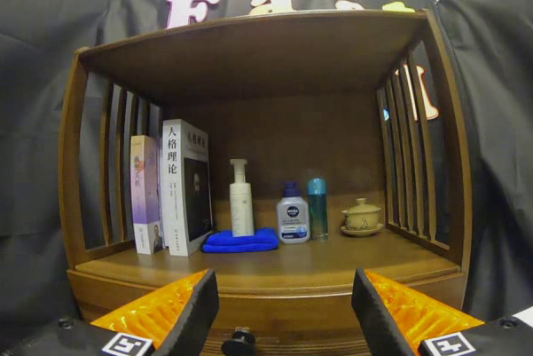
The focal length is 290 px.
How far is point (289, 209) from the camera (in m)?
0.537
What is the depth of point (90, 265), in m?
0.333
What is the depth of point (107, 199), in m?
0.425
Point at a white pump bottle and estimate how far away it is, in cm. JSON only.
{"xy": [241, 199], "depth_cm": 54.8}
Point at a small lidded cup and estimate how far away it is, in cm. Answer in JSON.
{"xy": [362, 216], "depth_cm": 54.2}
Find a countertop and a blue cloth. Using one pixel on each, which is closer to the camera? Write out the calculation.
Countertop: at (328, 259), depth ≈ 41.2 cm
Blue cloth: at (241, 241), depth ≈ 48.5 cm
Comparison: 41.2 < 48.5
Closer to the camera: countertop
